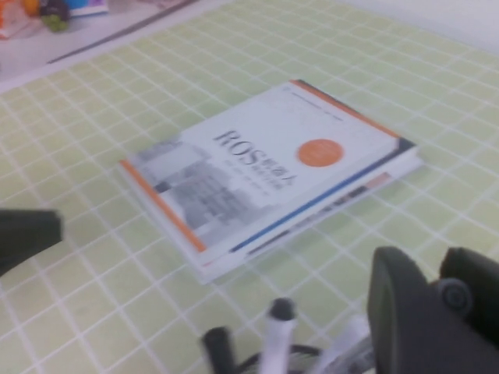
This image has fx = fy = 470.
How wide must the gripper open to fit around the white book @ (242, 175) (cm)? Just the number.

27.1

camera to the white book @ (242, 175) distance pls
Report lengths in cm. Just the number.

50.5

